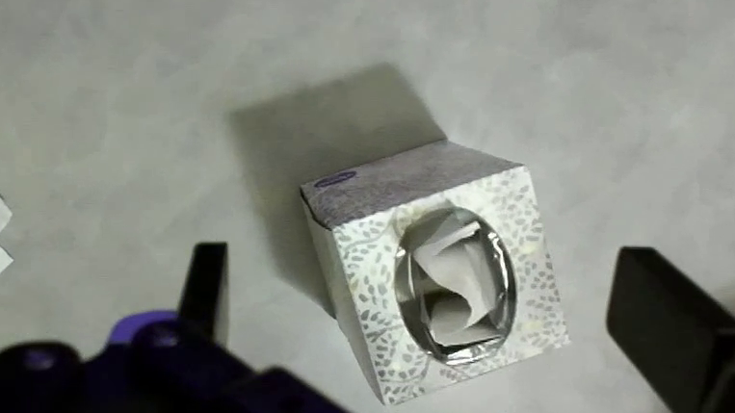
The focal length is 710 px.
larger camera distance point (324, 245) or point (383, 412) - point (383, 412)
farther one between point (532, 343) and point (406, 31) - point (406, 31)
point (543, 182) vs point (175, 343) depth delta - 17.0 inches
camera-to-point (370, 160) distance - 20.2 inches
